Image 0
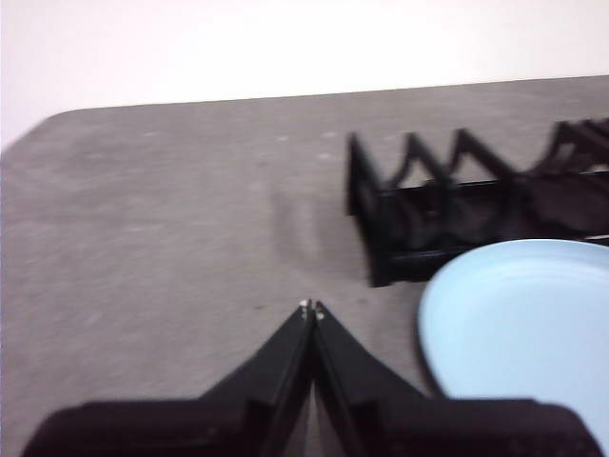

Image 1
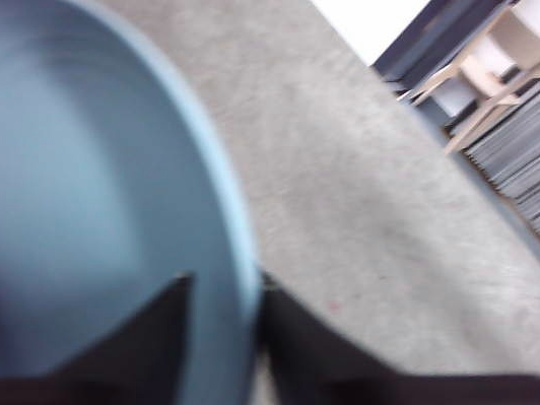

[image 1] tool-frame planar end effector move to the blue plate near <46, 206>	Left by 2.9 inches, up by 0.1 inches.
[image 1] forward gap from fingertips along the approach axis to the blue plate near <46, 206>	2.6 inches.
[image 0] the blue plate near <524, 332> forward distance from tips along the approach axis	5.4 inches.
